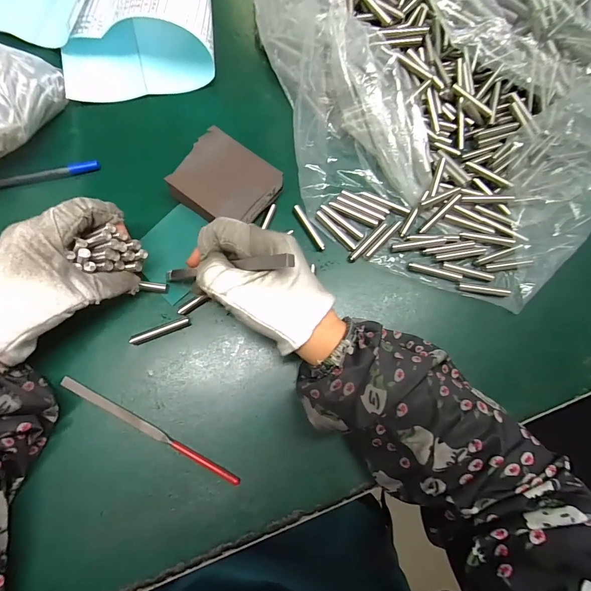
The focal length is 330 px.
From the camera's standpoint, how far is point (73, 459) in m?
0.245

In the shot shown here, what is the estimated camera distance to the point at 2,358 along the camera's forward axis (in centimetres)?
20.9

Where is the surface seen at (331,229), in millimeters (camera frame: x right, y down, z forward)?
(34, -61, 306)

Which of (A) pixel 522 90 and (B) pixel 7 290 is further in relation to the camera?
(A) pixel 522 90

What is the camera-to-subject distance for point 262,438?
0.862ft

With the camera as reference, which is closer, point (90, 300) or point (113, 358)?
point (90, 300)

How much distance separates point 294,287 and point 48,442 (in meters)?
0.218

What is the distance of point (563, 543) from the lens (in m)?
0.179

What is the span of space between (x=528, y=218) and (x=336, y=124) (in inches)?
8.11

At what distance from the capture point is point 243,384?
0.885 feet

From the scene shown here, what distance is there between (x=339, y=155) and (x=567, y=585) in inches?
13.09

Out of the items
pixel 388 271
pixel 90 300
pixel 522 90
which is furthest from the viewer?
pixel 522 90

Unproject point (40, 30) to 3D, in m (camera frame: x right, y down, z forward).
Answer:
(-0.253, -0.263, 0.329)

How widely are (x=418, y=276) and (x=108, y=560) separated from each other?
32.5 cm

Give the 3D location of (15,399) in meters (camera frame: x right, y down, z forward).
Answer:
(-0.175, 0.065, 0.208)

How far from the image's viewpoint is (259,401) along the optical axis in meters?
0.269

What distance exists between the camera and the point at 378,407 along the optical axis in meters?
0.212

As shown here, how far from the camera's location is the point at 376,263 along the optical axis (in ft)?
0.991

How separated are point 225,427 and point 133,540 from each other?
97 mm

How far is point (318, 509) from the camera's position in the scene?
251 mm

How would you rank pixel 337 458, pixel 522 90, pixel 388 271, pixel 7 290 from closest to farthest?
pixel 7 290 → pixel 337 458 → pixel 388 271 → pixel 522 90

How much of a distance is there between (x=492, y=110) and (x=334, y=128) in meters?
0.163

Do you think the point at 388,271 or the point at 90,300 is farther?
the point at 388,271
